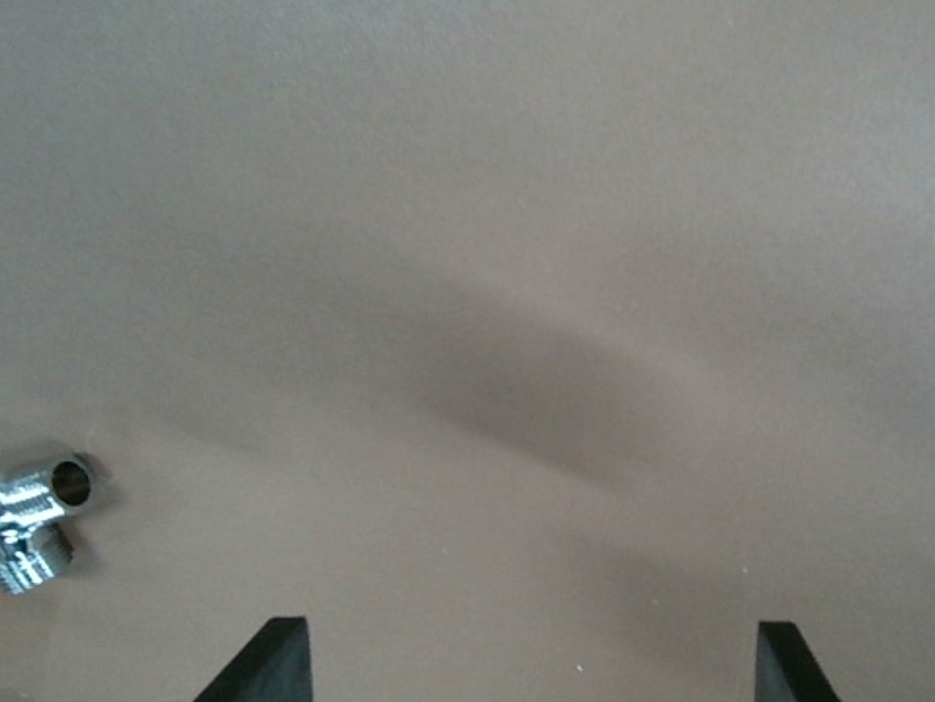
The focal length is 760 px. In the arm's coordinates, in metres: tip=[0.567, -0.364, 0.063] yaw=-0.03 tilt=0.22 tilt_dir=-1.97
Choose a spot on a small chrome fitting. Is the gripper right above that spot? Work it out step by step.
Small chrome fitting: pixel (18, 515)
Spot straight below the gripper: (565, 515)
Error right in the image ≈ -0.166 m
Error up in the image ≈ 0.003 m
Image right, in the arm's axes = (cos(yaw), sin(yaw)) = (cos(-0.03), sin(-0.03)) = (1.000, -0.030)
Image up, in the arm's axes = (-sin(yaw), cos(yaw)) = (0.030, 1.000)
Move = error right × image right + error up × image up = -0.166 × (1.000, -0.030) + 0.003 × (0.030, 1.000) = (-0.166, 0.008) m
Target = tip + move = (0.567, -0.364) + (-0.166, 0.008) = (0.401, -0.356) m
Length of the move = √((-0.166)² + 0.008²) = 0.166 m
Lined up (within 0.02 m)? 0.166 ≥ 0.02, so no
